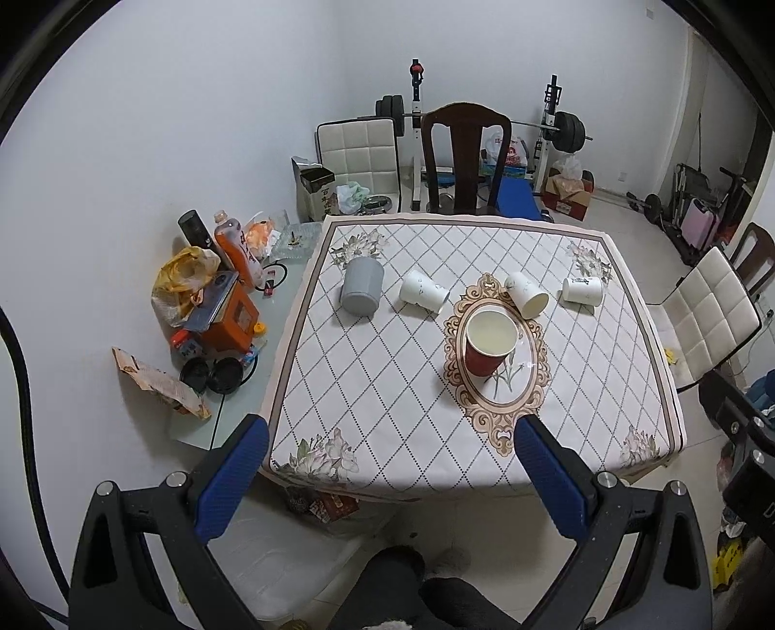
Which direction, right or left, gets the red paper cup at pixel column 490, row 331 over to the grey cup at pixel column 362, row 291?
Left.

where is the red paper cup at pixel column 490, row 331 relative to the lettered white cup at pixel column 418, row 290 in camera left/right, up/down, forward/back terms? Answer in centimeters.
10.7cm to the right, then 8.1cm down, then 12.4cm back.

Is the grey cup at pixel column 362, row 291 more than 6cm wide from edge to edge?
Yes.

